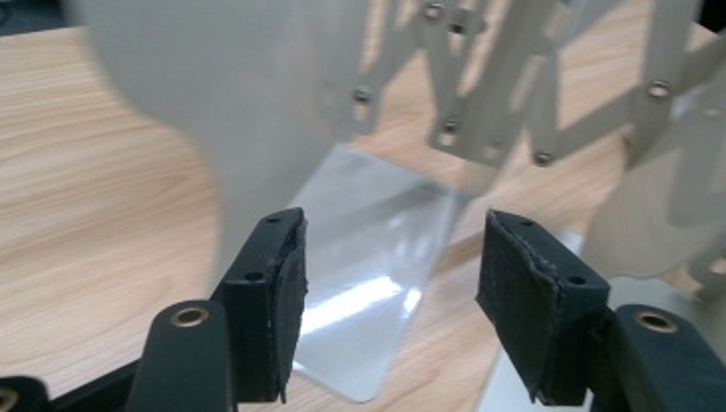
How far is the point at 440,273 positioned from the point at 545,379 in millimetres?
152

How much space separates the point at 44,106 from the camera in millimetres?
260

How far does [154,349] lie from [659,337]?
0.071m

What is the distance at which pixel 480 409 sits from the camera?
18.4cm

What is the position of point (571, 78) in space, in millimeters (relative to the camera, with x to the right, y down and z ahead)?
(172, -105, 361)

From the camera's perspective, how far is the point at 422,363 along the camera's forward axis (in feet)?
0.634

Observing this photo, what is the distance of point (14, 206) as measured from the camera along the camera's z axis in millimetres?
214

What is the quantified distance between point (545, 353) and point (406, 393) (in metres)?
0.126

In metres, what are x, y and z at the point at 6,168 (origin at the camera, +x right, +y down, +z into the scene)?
(-0.193, -0.020, 0.228)

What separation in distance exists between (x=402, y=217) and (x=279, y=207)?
0.226 ft

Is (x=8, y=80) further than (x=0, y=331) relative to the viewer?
Yes

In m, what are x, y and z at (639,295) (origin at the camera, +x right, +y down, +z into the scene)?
(0.148, 0.048, 0.233)

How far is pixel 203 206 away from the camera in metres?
0.231

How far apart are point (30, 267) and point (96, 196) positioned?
0.047m

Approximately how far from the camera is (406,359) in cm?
19.3

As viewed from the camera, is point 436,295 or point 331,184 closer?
point 436,295

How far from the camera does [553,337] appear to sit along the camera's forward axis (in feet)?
0.234

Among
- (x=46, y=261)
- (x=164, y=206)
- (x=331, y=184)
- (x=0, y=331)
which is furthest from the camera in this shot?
(x=331, y=184)

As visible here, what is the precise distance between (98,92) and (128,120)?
1.38 inches

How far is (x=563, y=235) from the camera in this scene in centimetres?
25.3

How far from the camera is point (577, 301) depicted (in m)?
0.070

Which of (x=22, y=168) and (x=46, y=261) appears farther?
(x=22, y=168)

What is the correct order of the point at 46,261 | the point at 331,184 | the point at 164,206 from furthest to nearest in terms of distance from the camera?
the point at 331,184, the point at 164,206, the point at 46,261
